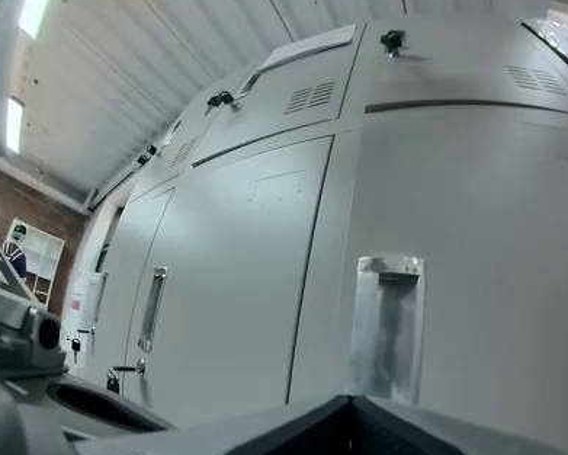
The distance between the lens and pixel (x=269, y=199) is 23.4cm.
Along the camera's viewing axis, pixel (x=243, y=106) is 42.0cm out.
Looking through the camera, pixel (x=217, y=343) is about 18.7cm away.
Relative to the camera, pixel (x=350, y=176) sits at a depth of 19.2cm.
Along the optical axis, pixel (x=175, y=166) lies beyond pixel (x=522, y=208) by 36.8cm.
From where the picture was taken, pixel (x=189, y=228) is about 30.0cm away.
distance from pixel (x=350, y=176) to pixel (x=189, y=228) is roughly 21.6cm
